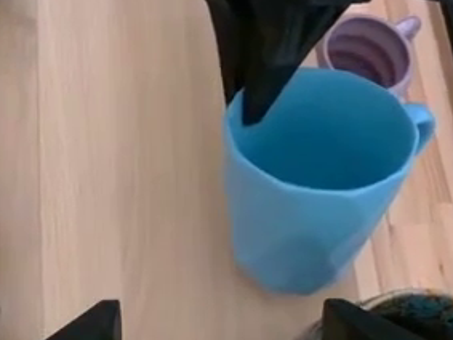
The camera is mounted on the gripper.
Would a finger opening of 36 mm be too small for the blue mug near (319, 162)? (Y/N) Y
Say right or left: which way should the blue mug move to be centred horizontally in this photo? left
